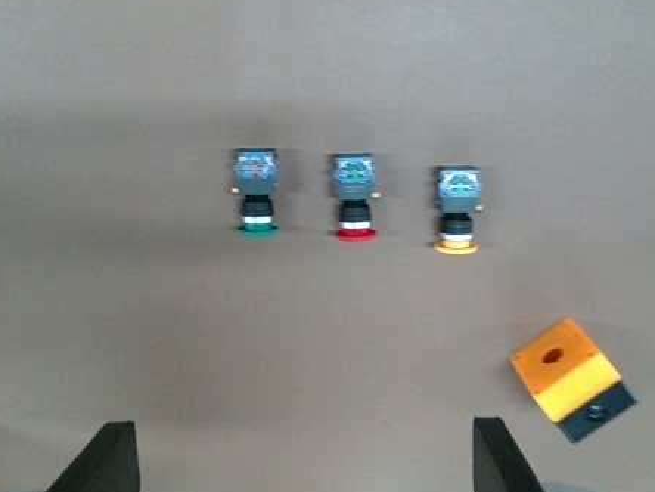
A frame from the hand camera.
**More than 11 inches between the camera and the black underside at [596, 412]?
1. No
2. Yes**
2.

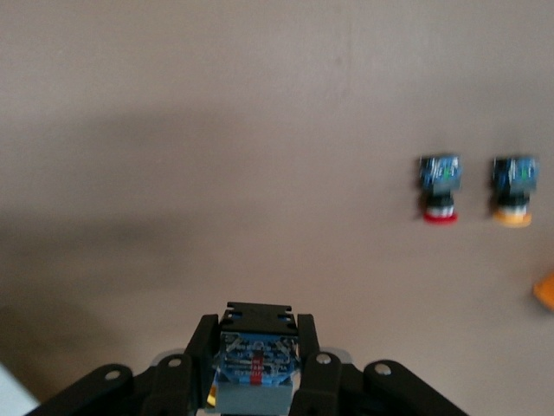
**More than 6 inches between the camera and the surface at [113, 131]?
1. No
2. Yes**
2.

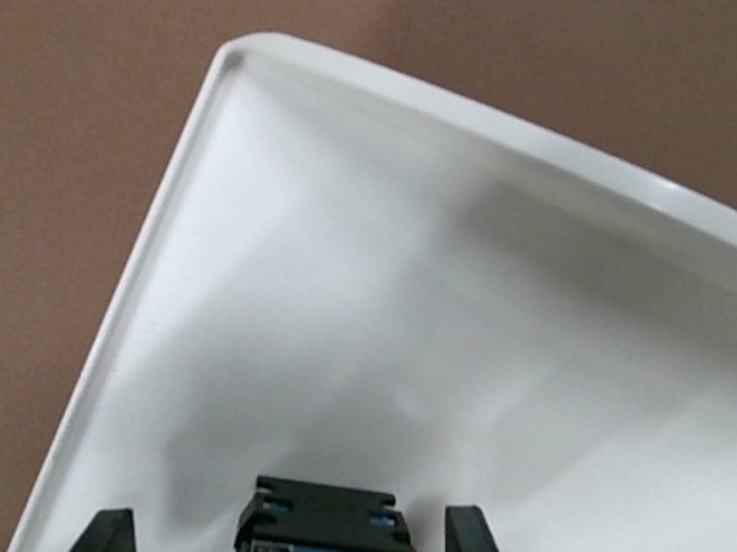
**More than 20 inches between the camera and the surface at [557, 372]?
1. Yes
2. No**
2.

